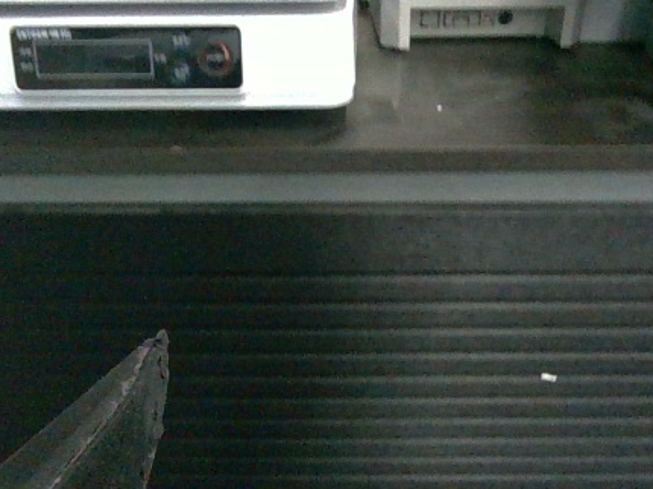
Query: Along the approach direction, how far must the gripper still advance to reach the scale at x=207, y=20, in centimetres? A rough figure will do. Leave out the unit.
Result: 27
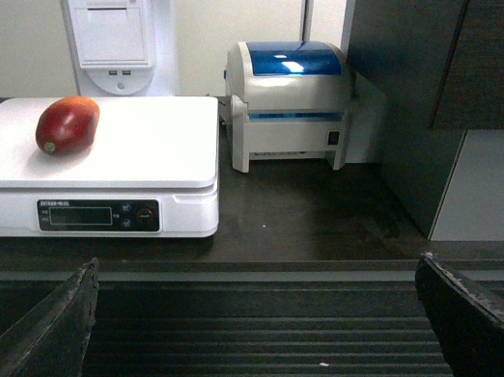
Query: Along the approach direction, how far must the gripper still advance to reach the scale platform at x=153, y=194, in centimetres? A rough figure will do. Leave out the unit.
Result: 27
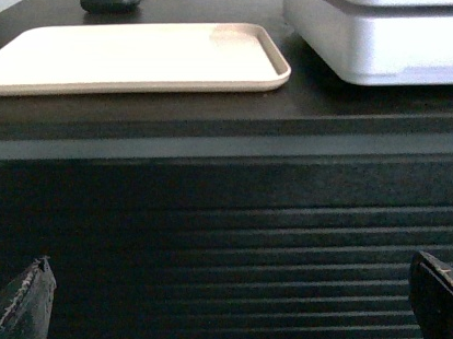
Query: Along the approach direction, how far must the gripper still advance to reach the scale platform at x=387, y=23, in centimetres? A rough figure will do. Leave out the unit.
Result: 26
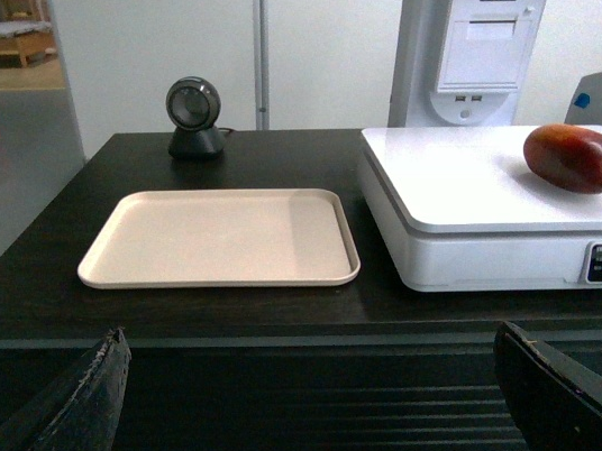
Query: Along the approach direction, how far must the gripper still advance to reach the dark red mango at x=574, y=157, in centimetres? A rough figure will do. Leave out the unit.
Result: 32
